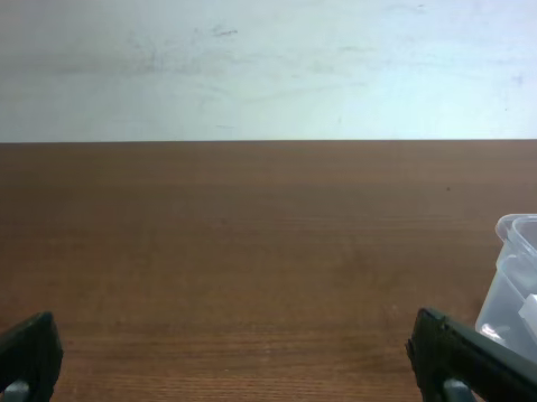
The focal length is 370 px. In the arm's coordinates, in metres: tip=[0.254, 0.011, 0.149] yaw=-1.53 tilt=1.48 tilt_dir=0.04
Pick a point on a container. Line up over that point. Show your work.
Container: pixel (527, 274)
Where the gripper would land: below the picture
Offset right in the picture ~ 0.179 m
Offset up in the picture ~ 0.104 m
Picture right, in the arm's axes = (cos(yaw), sin(yaw)) = (cos(-1.53), sin(-1.53)) = (0.041, -0.999)
Picture up, in the arm's axes = (-sin(yaw), cos(yaw)) = (0.999, 0.041)
Move = offset right * picture right + offset up * picture up = 0.179 * (0.041, -0.999) + 0.104 * (0.999, 0.041) = (0.111, -0.175) m
New position = tip + move = (0.254, 0.011) + (0.111, -0.175) = (0.365, -0.164) m
Distance to move = sqrt(0.111**2 + (-0.175)**2) = 0.207 m
Already lined up (within 0.02 m)? 0.207 >= 0.02, so no
